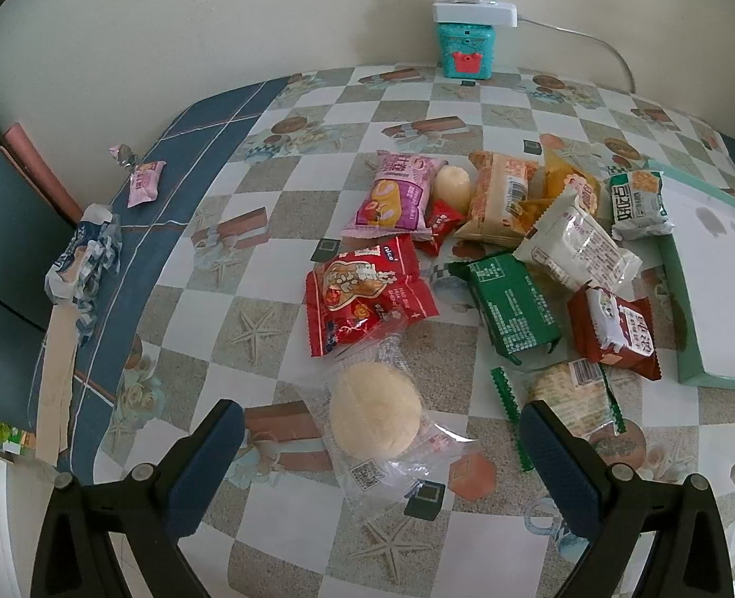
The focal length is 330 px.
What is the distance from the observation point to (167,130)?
51.8cm

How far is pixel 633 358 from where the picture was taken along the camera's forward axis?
158 mm

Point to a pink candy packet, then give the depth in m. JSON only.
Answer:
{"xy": [145, 182], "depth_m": 0.366}

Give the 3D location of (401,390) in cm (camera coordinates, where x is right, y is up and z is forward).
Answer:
(1.8, -4.9, 17.0)

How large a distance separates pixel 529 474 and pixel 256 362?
0.206 m

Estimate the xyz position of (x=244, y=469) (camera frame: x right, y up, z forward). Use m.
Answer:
(-0.088, -0.119, 0.195)

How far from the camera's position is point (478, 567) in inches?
5.41

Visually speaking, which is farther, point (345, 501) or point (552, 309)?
point (552, 309)

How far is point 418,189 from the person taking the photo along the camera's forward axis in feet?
0.792

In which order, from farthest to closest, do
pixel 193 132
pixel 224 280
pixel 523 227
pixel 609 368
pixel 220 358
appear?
pixel 193 132, pixel 224 280, pixel 220 358, pixel 523 227, pixel 609 368

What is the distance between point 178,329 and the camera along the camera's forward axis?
26.3 cm

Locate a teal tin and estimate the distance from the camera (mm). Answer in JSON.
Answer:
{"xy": [465, 54], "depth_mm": 347}

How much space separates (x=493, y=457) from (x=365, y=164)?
0.287 m

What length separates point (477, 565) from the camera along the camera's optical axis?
13.8cm

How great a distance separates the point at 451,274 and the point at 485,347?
0.056 m

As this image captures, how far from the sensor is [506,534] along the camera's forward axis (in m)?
0.145

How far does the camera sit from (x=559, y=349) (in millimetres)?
195

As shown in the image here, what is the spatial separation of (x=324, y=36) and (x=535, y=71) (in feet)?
1.164

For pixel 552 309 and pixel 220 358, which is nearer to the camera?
pixel 552 309
